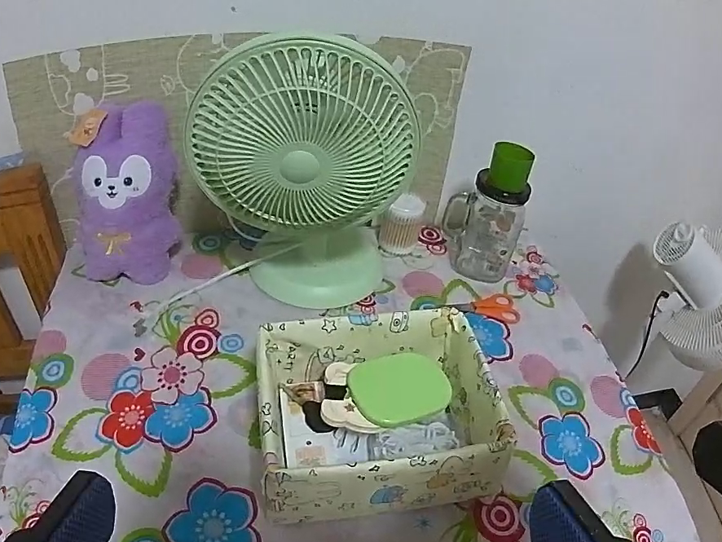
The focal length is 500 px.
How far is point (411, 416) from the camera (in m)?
0.411
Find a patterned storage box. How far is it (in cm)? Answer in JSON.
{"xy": [297, 350], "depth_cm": 46.2}
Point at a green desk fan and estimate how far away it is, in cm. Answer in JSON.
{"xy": [302, 137], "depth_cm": 39.6}
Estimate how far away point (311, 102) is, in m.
0.373
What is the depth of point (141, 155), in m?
0.535
